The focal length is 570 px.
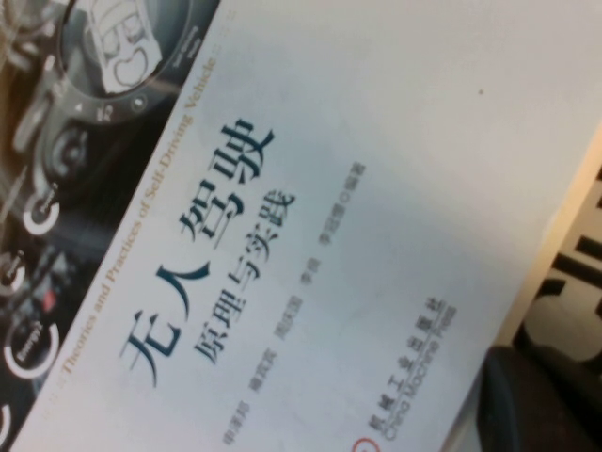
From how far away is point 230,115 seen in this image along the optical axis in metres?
0.152

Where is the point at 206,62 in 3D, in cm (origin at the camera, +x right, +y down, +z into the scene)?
(-2.6, -4.9, 15.9)

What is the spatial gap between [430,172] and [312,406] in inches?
2.34

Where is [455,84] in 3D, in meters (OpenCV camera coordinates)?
(0.035, -0.034, 0.128)

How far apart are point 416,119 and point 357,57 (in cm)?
2.2

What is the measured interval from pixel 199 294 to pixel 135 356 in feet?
0.084

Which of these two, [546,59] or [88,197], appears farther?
[88,197]

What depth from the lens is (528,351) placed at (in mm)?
114

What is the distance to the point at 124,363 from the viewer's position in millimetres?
155

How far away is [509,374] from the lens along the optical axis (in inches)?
4.06

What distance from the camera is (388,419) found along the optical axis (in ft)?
0.408

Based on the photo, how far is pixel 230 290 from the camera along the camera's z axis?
0.144m

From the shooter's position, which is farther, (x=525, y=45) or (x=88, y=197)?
(x=88, y=197)

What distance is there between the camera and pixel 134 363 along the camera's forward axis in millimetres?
154

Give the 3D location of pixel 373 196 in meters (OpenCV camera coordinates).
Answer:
(0.017, -0.010, 0.132)

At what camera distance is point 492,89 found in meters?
0.124

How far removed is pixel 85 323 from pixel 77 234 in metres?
0.027

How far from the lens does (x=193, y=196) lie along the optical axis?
154 millimetres

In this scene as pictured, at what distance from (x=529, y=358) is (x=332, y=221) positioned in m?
0.052
